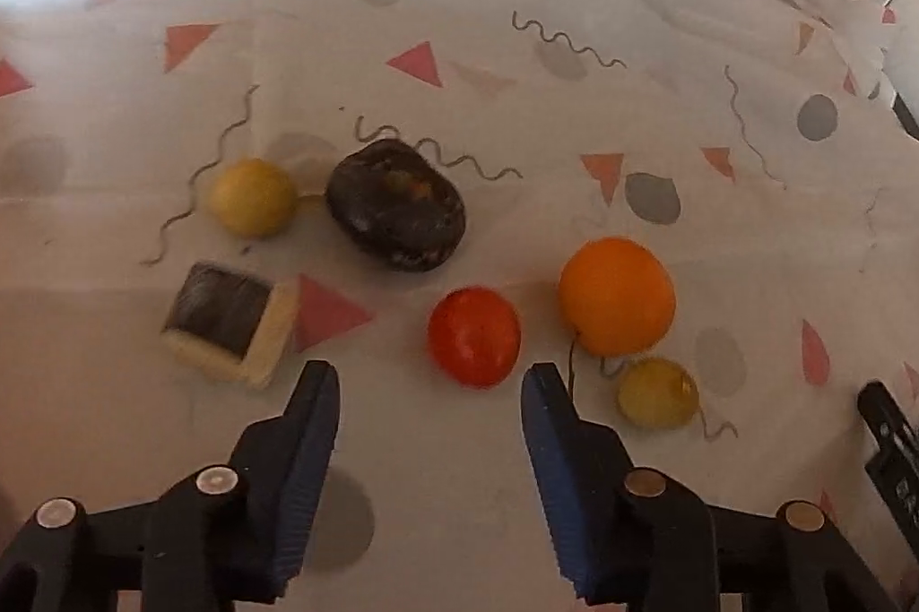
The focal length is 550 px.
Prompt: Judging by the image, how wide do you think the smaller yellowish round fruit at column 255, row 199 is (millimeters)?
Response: 26mm.

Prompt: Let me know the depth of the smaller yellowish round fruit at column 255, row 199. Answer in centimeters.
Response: 16.1cm.

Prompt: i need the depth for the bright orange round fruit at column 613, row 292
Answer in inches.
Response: 6.5in.

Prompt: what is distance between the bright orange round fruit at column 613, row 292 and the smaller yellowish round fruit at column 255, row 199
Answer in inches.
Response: 4.5in.

